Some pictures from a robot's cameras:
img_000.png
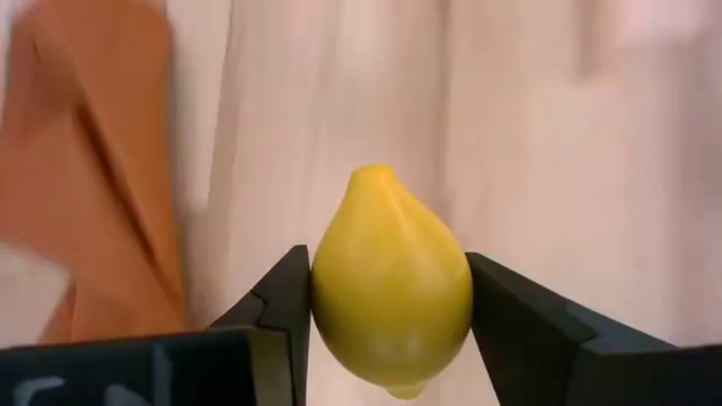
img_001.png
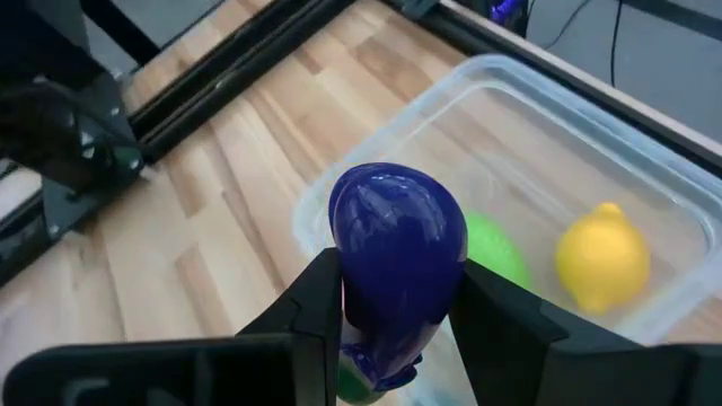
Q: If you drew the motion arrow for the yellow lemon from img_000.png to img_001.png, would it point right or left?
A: Right
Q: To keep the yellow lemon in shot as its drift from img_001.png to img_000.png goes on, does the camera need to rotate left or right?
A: Left
